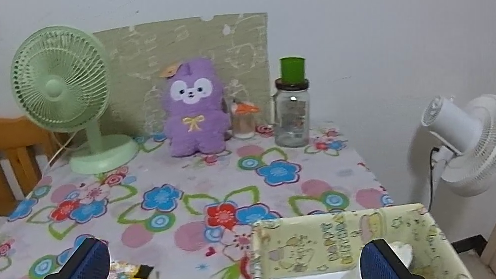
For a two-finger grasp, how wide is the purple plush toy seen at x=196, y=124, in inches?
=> About 5.0 inches, judging by the image.
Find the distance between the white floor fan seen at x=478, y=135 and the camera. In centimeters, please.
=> 59.8 centimeters from the camera.
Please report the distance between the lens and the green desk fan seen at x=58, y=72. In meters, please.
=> The green desk fan seen at x=58, y=72 sits about 0.475 meters away.
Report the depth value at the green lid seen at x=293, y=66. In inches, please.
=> It's roughly 23.3 inches from the lens.
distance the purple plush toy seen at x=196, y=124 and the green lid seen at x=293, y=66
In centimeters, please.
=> ~23.3 centimeters
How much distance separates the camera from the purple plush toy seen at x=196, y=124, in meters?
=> Somewhere near 0.637 meters.
